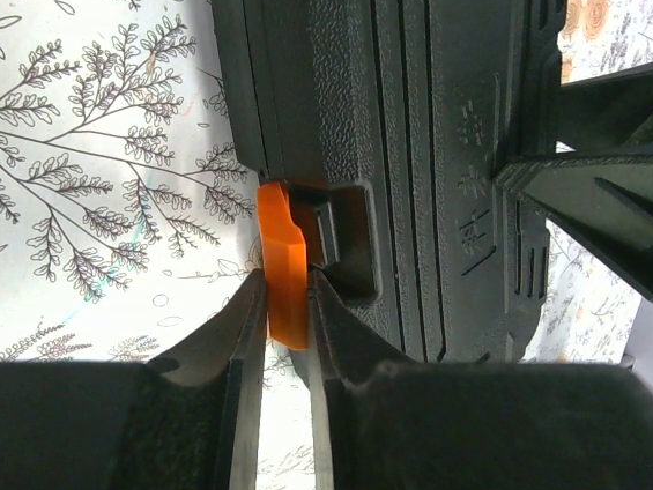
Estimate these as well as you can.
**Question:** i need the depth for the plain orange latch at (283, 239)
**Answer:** Approximately 12.9 cm

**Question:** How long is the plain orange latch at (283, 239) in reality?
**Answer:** Approximately 5.3 cm

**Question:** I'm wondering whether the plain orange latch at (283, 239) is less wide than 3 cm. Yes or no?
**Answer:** Yes

